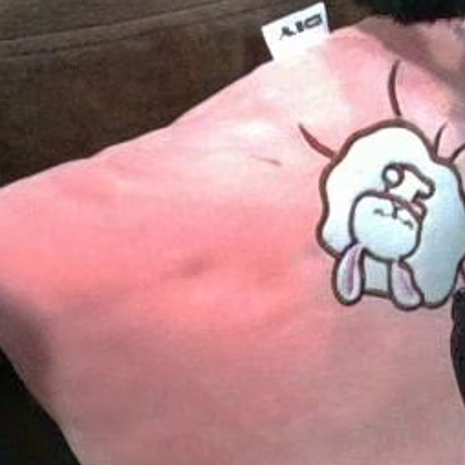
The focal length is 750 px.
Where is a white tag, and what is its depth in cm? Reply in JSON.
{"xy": [295, 33], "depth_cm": 31.7}
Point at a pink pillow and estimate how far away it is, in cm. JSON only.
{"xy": [222, 290], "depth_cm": 29.0}
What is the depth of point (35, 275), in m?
0.295
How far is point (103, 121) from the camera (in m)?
0.332
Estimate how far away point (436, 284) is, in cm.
30.9
